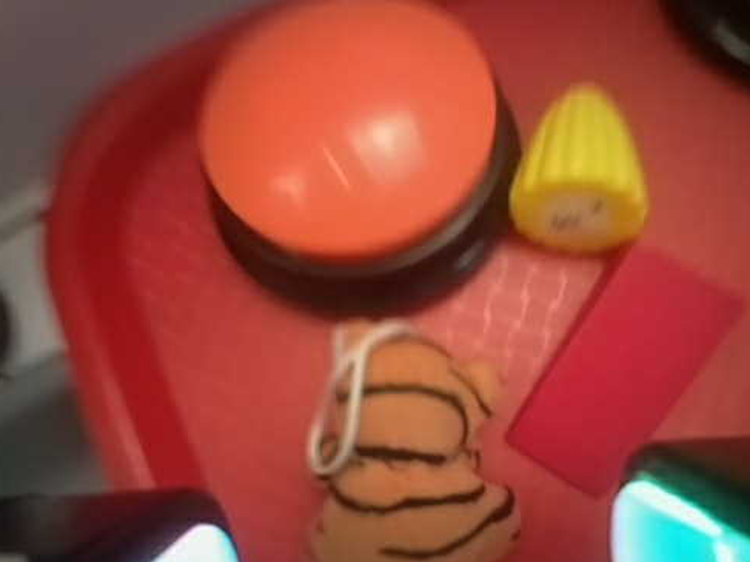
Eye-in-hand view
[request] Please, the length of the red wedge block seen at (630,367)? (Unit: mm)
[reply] 59 mm
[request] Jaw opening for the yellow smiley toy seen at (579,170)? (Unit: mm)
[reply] 32 mm
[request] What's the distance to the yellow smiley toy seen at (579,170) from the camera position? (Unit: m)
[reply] 0.114 m
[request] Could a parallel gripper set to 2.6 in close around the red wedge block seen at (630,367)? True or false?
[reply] true
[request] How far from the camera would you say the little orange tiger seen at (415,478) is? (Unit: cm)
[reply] 10.6 cm
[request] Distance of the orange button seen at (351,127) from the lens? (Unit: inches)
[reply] 4.4 in
